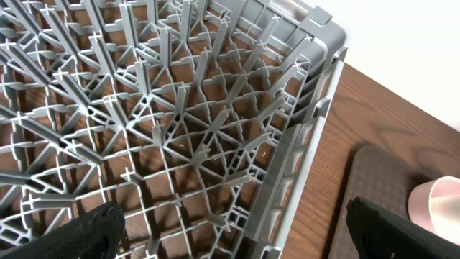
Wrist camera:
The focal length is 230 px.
Operator: State the distance between the gripper fingertips and the grey plastic lattice dish rack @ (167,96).
Robot: About 0.266 m.
Operator: Distance of the pale whitish cup-like bowl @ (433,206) from the gripper fingertips?
Robot: About 0.414 m.
